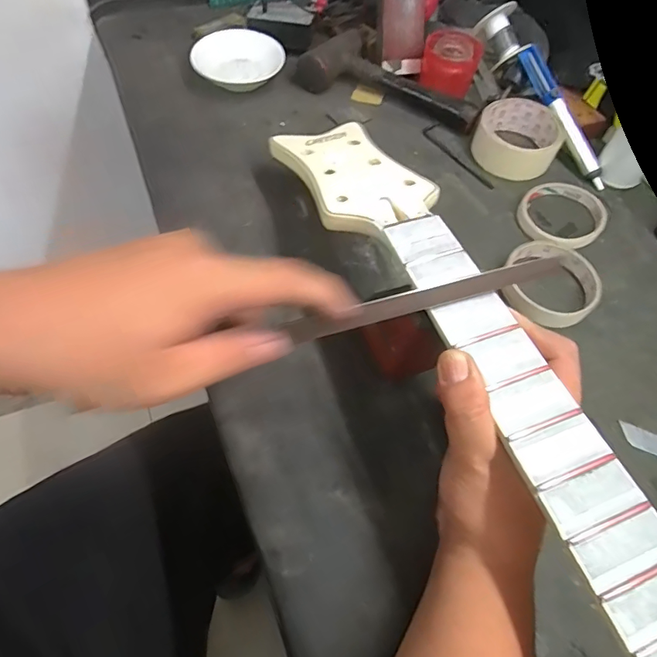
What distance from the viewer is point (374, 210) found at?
0.342 m

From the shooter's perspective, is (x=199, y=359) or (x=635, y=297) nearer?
(x=199, y=359)

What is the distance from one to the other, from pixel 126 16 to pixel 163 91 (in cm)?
16.3

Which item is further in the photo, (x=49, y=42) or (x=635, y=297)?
(x=49, y=42)

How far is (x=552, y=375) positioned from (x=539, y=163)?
1.042ft

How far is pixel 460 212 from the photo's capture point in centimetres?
46.0

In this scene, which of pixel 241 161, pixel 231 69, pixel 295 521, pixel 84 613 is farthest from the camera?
pixel 231 69

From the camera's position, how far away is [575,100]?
0.514 meters

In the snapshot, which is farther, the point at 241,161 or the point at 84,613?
the point at 241,161

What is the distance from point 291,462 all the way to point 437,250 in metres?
0.181

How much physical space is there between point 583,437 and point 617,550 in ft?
0.173

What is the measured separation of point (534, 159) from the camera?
47.7cm

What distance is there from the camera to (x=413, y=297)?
0.264m

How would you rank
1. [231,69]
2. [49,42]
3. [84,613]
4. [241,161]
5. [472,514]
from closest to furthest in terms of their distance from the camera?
[472,514] → [84,613] → [241,161] → [231,69] → [49,42]

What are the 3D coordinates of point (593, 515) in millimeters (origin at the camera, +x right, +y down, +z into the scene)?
(125, 89, 214)

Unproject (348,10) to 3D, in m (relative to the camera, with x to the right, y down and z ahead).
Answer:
(0.025, -0.411, 0.584)

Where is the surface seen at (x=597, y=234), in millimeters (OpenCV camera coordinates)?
(267, -93, 448)

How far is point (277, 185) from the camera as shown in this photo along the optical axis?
455mm

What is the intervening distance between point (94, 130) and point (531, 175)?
67.5 cm

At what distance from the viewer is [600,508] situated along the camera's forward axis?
21.6 centimetres

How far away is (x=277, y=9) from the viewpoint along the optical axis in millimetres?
551

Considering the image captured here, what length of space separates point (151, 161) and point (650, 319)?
51.6 cm

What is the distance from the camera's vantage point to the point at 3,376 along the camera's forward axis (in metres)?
0.195
